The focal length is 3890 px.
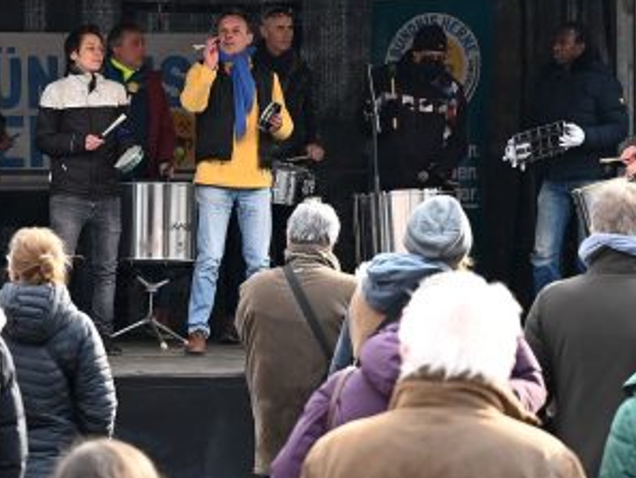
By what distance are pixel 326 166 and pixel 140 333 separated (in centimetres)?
342

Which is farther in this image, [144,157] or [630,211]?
[144,157]

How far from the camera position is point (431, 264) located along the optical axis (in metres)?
11.0

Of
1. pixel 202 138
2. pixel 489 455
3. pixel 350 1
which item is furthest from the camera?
pixel 350 1

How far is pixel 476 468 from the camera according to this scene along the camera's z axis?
24.6 feet

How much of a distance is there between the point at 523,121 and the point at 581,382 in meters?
11.8

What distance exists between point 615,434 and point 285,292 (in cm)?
474

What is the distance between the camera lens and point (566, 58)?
2090 centimetres

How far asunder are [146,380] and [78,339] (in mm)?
4699

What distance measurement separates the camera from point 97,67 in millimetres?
20689

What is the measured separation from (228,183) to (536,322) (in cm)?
879

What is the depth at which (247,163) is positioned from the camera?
67.1 ft

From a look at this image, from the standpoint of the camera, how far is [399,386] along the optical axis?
7821 millimetres

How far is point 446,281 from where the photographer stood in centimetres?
789

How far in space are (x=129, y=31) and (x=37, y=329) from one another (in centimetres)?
931

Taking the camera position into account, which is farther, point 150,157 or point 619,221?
point 150,157

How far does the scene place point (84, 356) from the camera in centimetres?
1273

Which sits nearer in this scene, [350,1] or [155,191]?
[155,191]

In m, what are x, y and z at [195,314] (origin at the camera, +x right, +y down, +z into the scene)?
(-0.62, 0.38, 19.80)

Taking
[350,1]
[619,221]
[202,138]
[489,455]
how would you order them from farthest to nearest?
1. [350,1]
2. [202,138]
3. [619,221]
4. [489,455]

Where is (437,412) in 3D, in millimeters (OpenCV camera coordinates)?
(235, 339, 7652)

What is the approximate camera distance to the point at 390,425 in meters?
7.67

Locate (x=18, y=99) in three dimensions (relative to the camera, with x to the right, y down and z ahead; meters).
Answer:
(-1.87, -0.87, 24.23)
